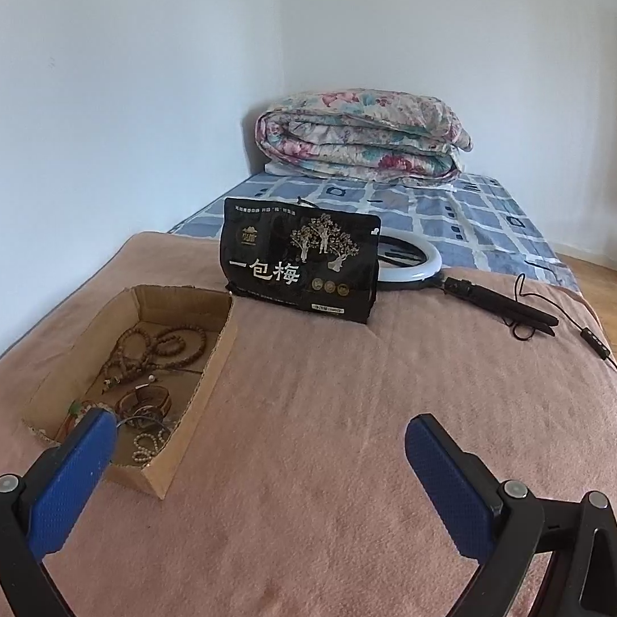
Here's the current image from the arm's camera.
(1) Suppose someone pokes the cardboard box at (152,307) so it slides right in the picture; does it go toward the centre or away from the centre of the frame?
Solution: Toward the centre
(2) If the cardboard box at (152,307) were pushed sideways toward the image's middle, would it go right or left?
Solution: Right
